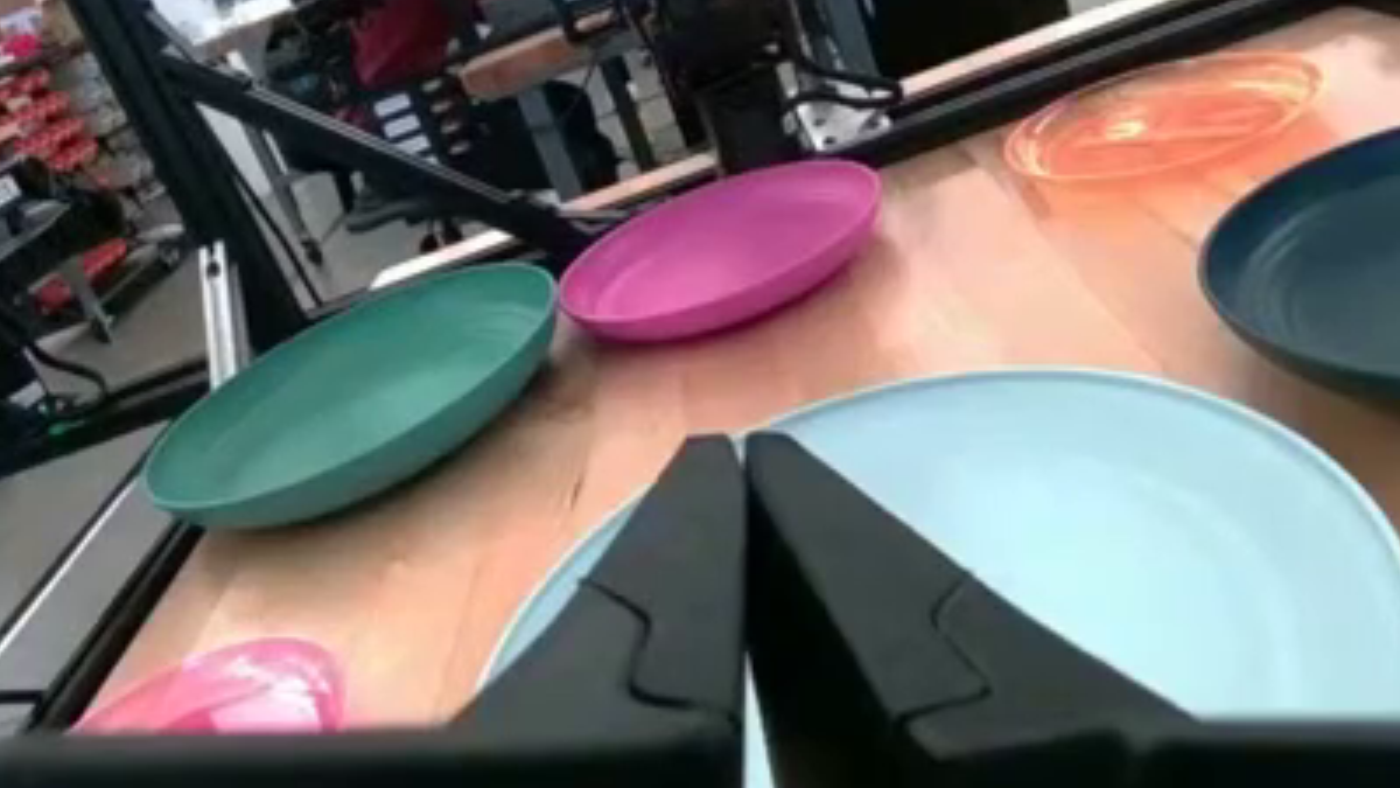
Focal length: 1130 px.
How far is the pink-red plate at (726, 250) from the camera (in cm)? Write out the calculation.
Actual size ≈ 19.1 cm
Edge pixels: (562, 308), (877, 202)
Size in pixels = √((877 - 562)² + (308 - 202)²) = 332 px
Depth = focal length · actual size / size in pixels = 1130 · 19.1 / 332 = 65.0 cm
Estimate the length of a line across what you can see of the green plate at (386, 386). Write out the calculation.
Actual size ≈ 23.9 cm
Edge pixels: (158, 504), (556, 305)
Size in pixels = √((556 - 158)² + (504 - 305)²) = 445 px
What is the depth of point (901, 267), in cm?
59.4
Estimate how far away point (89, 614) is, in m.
0.570
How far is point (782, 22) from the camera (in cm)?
70.5
